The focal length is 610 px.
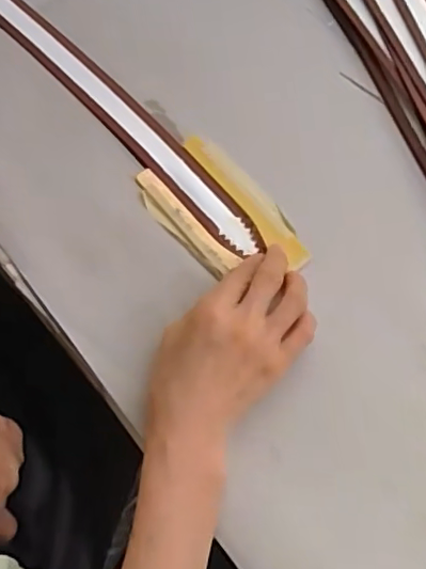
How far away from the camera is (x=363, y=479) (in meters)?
0.41

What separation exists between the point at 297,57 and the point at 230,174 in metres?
0.18

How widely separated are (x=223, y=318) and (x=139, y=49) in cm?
39.7

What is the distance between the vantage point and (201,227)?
18.20 inches

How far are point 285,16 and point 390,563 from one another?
1.531ft

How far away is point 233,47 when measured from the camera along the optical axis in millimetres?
621

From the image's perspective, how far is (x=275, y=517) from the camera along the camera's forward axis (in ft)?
1.30

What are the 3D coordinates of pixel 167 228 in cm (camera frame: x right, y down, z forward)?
(-3.5, -4.3, 46.3)

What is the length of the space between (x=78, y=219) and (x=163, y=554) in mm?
239

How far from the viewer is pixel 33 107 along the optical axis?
490 millimetres

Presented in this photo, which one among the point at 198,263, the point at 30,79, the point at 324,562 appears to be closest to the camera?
the point at 324,562

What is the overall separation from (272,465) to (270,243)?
15.6 centimetres

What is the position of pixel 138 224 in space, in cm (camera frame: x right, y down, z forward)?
(-5.8, -4.7, 46.4)

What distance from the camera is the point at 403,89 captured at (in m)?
0.52

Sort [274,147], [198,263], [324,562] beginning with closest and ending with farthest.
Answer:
[324,562] → [198,263] → [274,147]

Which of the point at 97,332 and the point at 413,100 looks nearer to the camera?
the point at 97,332

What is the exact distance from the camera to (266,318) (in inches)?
15.79

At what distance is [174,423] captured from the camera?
1.216ft

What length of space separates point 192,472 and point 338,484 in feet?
0.33

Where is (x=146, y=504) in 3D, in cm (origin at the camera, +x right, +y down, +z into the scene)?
(-3.8, 12.2, 35.5)

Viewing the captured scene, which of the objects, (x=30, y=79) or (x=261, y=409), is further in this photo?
(x=30, y=79)

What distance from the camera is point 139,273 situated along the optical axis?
0.45 meters

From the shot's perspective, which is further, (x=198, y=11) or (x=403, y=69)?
(x=198, y=11)
